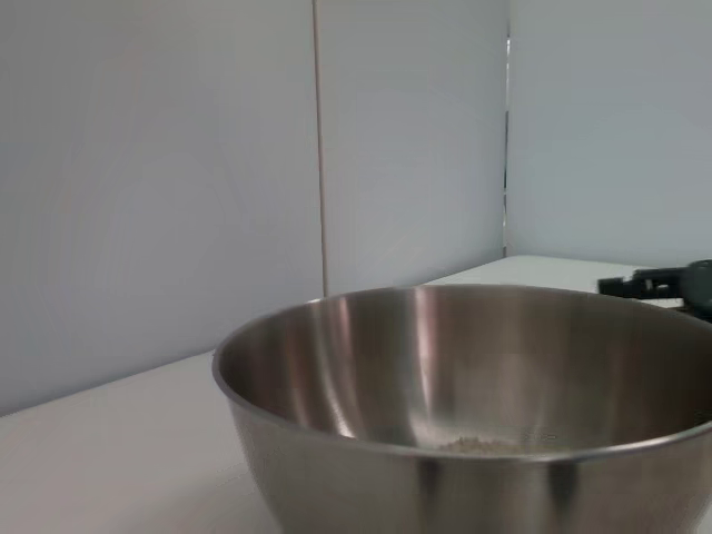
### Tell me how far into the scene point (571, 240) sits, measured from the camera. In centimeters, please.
Roughly 92.3 centimeters.

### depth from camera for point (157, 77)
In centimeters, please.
Point (157, 77) sits about 52.2 centimeters away.

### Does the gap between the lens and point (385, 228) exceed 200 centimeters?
No

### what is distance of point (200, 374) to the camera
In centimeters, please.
Somewhere near 52.8 centimeters.

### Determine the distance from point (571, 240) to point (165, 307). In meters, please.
About 0.587 meters, straight-line.

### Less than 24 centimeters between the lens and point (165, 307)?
No

